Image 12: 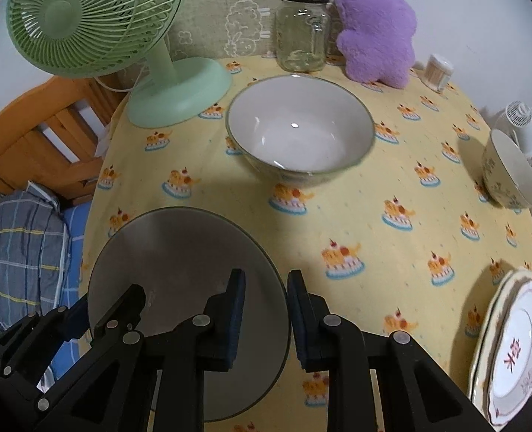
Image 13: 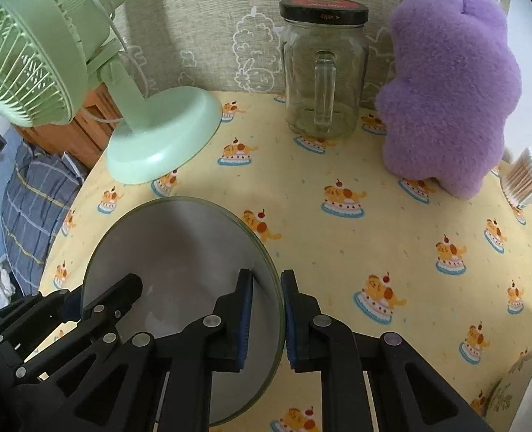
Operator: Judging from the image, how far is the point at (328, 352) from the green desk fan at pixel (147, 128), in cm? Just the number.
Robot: 29.4
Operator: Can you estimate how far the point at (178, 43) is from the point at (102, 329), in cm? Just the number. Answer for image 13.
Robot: 34.1
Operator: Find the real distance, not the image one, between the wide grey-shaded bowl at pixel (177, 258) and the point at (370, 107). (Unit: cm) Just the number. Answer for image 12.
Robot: 31.3
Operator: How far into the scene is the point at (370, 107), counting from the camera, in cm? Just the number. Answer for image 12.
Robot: 28.2
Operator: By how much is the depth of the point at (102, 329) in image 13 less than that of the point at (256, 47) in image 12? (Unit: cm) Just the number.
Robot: 26.0
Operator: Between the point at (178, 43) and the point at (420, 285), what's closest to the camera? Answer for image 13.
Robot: point at (420, 285)
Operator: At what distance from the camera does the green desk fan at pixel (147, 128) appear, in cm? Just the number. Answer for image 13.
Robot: 24.7
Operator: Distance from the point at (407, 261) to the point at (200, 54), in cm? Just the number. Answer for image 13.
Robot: 34.7
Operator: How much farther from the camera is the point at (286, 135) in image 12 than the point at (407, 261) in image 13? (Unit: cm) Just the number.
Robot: 6.2
